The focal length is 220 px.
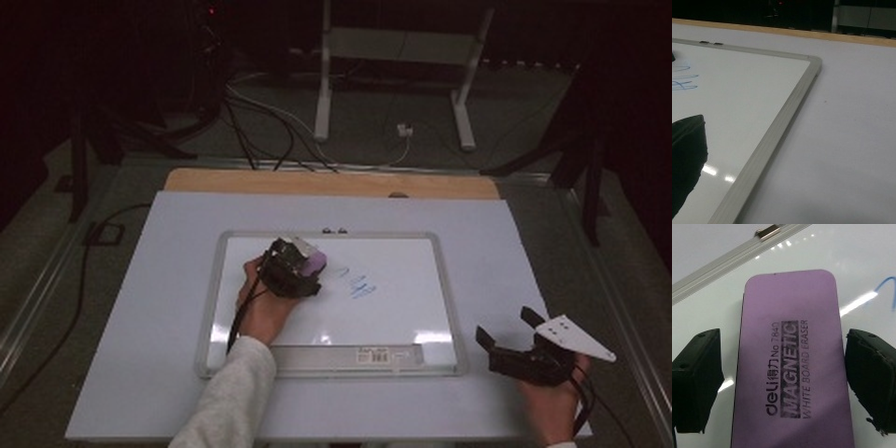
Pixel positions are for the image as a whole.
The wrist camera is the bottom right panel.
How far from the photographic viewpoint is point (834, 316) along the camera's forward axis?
0.098 m

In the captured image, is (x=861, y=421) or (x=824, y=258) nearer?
(x=861, y=421)

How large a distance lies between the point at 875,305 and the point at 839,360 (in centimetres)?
6.7

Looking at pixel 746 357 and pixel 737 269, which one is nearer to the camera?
pixel 746 357

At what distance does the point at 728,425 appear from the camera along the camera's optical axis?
0.120 m

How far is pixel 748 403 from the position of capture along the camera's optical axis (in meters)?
0.084

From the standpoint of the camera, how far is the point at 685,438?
118 mm

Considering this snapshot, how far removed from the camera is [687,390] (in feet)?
0.206

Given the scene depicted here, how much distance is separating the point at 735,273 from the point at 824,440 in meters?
0.128

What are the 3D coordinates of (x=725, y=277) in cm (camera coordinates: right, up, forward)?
(-4.4, 4.4, 16.1)

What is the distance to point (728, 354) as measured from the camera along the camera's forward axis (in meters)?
0.137

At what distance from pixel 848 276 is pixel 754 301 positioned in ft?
0.260

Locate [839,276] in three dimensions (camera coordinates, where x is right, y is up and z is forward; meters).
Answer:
(0.037, 0.041, 0.153)

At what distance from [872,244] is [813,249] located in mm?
41

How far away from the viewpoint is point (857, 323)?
0.454 feet

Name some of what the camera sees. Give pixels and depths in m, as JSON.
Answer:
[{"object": "purple eraser", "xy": [790, 368], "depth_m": 0.090}]

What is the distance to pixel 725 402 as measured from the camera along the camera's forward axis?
0.125 m

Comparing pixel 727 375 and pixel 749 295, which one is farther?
pixel 727 375
